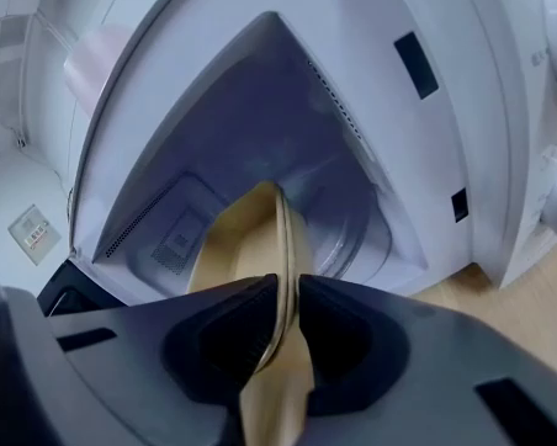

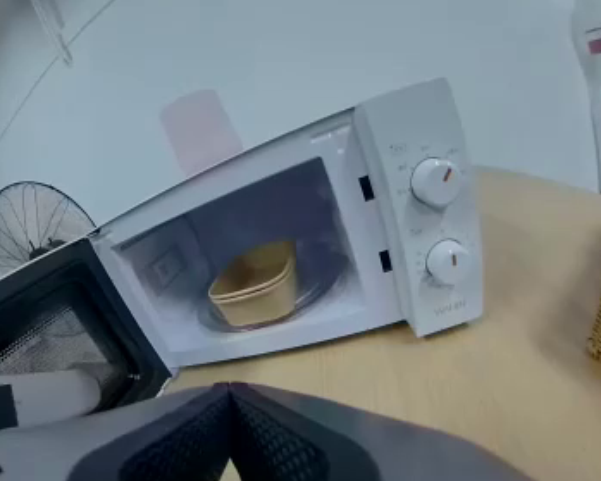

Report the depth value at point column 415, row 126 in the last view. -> Relative to the camera, point column 415, row 126 in the last view sits at a depth of 22.1 centimetres.
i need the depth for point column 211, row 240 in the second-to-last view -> The camera is separated from point column 211, row 240 in the second-to-last view by 20.6 centimetres.
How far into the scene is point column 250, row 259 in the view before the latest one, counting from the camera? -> The estimated depth of point column 250, row 259 in the view before the latest one from the camera is 18.4 centimetres.
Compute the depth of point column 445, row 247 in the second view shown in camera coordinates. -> Seen from the camera, point column 445, row 247 in the second view shown lies at a depth of 25.0 centimetres.
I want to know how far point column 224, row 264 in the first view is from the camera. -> Point column 224, row 264 in the first view lies at roughly 20.0 centimetres from the camera.
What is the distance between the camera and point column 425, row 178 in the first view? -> The distance between the lens and point column 425, row 178 in the first view is 7.4 centimetres.
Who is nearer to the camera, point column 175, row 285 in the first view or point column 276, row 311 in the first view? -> Checking point column 175, row 285 in the first view against point column 276, row 311 in the first view, the one with less depth is point column 276, row 311 in the first view.
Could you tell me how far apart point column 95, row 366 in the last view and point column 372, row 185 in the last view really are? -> As the crow flies, point column 95, row 366 in the last view to point column 372, row 185 in the last view is 39.1 centimetres.
